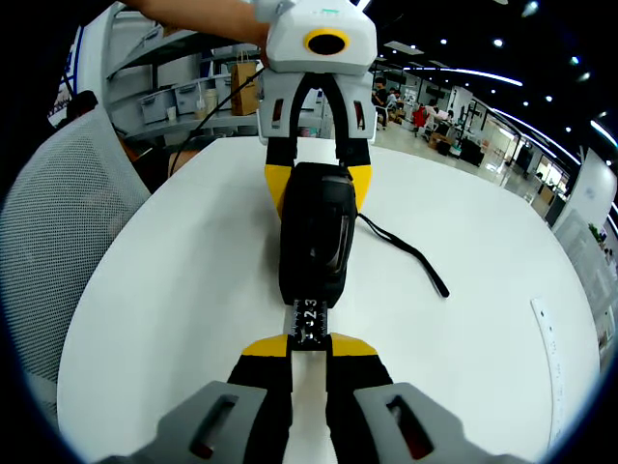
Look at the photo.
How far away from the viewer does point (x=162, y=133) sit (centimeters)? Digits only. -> 77.5
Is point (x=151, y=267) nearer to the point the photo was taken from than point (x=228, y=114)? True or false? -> true
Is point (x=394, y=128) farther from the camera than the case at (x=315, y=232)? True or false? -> true
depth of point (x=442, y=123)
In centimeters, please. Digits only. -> 358.8
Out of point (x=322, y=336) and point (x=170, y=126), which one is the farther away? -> point (x=170, y=126)
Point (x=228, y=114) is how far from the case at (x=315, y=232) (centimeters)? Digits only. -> 101.3
